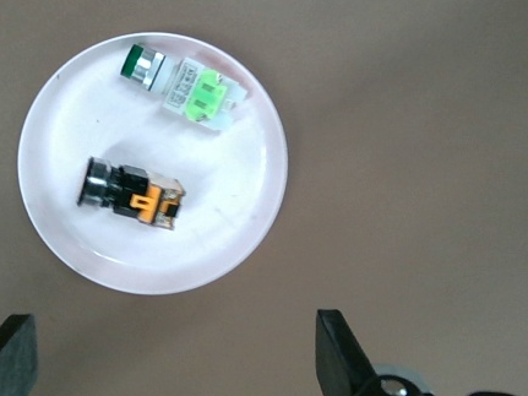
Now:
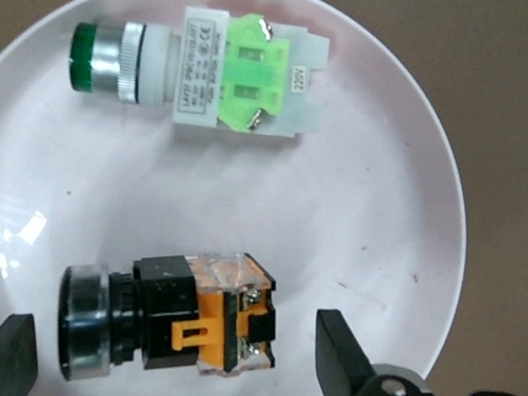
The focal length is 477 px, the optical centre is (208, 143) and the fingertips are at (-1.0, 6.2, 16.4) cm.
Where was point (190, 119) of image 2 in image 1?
[170, 108]
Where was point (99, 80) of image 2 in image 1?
[136, 74]
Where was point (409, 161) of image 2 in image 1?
[268, 160]
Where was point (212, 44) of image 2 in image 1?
[192, 78]
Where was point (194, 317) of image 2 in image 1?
[144, 195]
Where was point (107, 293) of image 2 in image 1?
[108, 173]
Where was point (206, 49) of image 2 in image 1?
[188, 79]
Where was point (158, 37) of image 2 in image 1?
[169, 64]
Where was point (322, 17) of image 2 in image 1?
[247, 80]
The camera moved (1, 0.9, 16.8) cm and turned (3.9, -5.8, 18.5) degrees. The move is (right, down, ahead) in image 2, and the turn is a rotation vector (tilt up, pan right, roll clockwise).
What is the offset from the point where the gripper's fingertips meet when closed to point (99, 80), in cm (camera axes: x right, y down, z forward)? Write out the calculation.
Same point in image 1: (136, 74)
Lens distortion: small
Without the rotation = (136, 74) rotated by (-3.9, 5.8, -18.5) degrees = (172, 125)
Parallax in x = 172 − 99 = 73 px
Pixels from centre = 172 − 208 = -36 px
Depth = (focal length × move right − pixels from centre × move ahead) ÷ parallax = (477 × 1 − (-36) × 16.8) ÷ 73 = (477 − (-604.8)) ÷ 73 = 1081.8 ÷ 73 = 14.8 cm
Right of the camera = (x − centre x) × depth ÷ focal length = (99 − 208) × 14.8 ÷ 477 = -3.4 cm
Down from the camera = (y − centre y) × depth ÷ focal length = (80 − 143) × 14.8 ÷ 477 = -2.0 cm
From the fingertips = (right, down, depth) − fingertips = (-3.4, -2.0, 14.8) − (-1.0, 6.2, 16.4) = (-2.4, -8.2, -1.6) cm
If I closed now, would that point be between the fingertips? no
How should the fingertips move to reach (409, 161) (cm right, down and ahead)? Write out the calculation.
Same point in image 1: (268, 160)
Lens distortion: small
Without the rotation = (268, 160) rotated by (-3.9, 5.8, -18.5) degrees = (325, 164)
Parallax in x = 325 − 409 = -84 px
Pixels from centre = 325 − 208 = 117 px
Depth = (focal length × move right − pixels from centre × move ahead) ÷ parallax = (477 × 1 − 117 × 16.8) ÷ (-84) = (477 − 1965.6) ÷ (-84) = -1488.6 ÷ (-84) = 17.7 cm
Right of the camera = (x − centre x) × depth ÷ focal length = (409 − 208) × 17.7 ÷ 477 = 7.5 cm
Down from the camera = (y − centre y) × depth ÷ focal length = (161 − 143) × 17.7 ÷ 477 = 0.7 cm
From the fingertips = (right, down, depth) − fingertips = (7.5, 0.7, 17.7) − (-1.0, 6.2, 16.4) = (8.5, -5.5, 1.3) cm
If I closed now, would that point be between the fingertips? no
